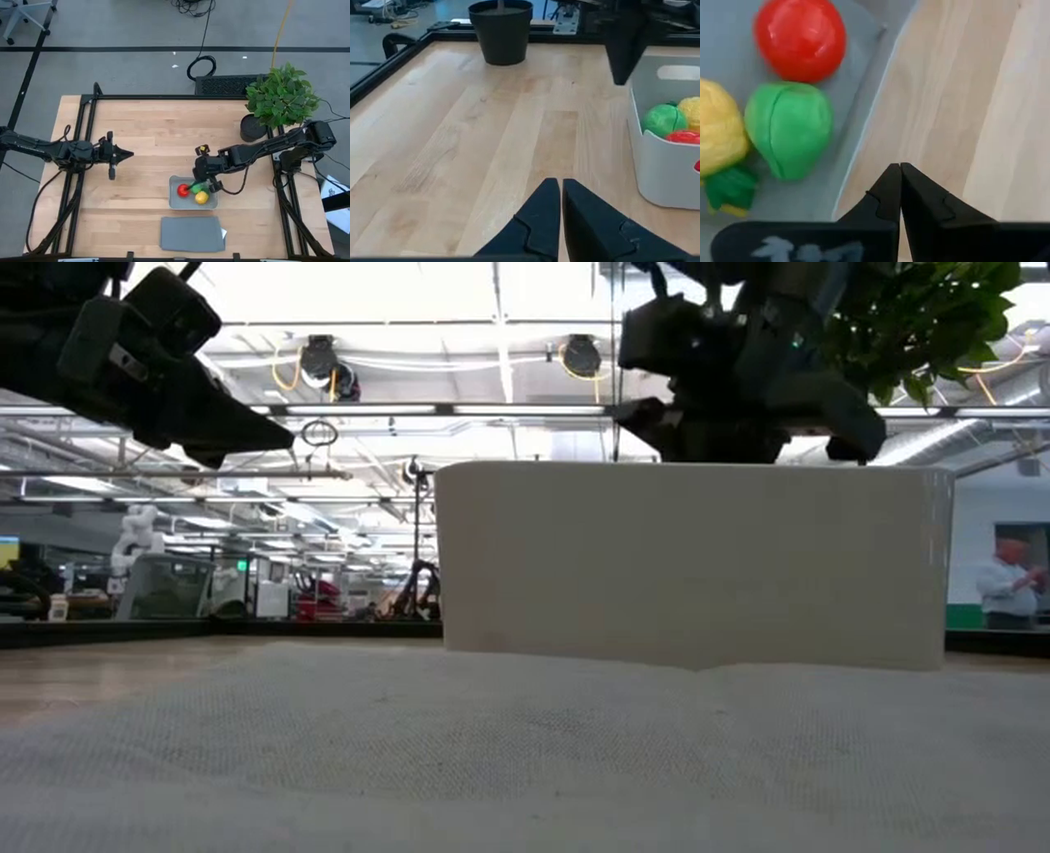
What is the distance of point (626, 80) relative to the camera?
1.142ft

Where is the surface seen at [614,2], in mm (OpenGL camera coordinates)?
(90, 129, -314)

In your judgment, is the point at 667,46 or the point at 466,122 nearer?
the point at 466,122

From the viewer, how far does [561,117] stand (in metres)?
0.44

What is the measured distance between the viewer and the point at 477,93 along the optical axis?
1.675 feet

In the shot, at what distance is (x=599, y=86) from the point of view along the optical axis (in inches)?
20.18

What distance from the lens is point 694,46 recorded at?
632mm

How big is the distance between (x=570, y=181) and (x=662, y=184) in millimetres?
203

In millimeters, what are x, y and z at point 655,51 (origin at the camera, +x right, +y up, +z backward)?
(264, 160, -624)

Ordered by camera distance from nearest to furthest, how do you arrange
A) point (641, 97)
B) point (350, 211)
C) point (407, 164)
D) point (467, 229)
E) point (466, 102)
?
point (467, 229) < point (350, 211) < point (407, 164) < point (641, 97) < point (466, 102)

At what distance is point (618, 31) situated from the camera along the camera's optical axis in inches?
13.05

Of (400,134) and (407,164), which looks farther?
(400,134)

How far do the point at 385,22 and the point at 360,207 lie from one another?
4175 millimetres

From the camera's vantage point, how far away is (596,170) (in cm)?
34.6

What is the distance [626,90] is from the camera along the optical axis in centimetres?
49.8

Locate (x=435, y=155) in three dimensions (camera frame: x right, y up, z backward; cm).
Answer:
(-10.9, -3.0, -38.4)

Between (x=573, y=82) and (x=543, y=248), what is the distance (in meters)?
0.49

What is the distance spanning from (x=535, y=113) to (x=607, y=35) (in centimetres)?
15.3

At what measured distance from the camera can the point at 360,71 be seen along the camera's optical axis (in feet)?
9.02

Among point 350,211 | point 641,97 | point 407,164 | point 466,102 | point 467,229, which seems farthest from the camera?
point 466,102

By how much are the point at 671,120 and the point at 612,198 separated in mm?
118

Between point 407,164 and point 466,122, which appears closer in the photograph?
point 407,164

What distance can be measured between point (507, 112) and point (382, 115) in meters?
0.19
